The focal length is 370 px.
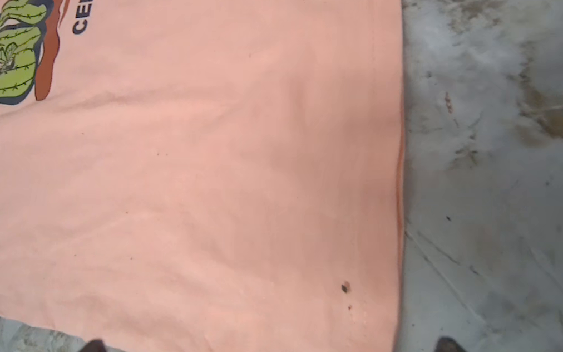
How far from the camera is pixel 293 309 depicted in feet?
0.607

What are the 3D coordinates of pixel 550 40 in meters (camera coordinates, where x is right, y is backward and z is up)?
(0.115, -0.159, 0.055)

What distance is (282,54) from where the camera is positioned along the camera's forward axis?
0.209m

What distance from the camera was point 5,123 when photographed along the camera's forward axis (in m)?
0.303

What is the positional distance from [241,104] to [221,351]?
0.123 meters

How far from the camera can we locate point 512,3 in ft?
0.548

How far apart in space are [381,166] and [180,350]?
0.452 feet

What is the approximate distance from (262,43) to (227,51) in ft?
0.078

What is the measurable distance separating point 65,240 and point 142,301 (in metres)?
0.078

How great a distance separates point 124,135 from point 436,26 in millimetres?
197

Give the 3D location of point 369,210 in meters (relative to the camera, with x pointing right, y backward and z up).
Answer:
(0.041, -0.178, -0.014)

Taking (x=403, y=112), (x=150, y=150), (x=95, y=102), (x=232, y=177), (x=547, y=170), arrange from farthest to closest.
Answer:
(x=95, y=102) > (x=150, y=150) > (x=232, y=177) > (x=403, y=112) > (x=547, y=170)

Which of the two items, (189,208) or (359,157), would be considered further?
(189,208)

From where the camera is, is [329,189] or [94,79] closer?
[329,189]

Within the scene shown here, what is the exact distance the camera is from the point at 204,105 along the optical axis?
22.3 cm

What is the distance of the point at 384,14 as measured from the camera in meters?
0.190

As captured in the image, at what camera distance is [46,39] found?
296mm

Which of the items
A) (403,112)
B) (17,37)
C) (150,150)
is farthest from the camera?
(17,37)

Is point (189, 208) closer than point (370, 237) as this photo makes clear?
No

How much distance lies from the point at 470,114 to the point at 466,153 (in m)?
0.017

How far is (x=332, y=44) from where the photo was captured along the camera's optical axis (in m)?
0.198

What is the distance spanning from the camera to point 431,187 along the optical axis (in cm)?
17.0

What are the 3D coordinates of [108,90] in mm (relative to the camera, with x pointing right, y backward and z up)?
(-123, -259, 57)
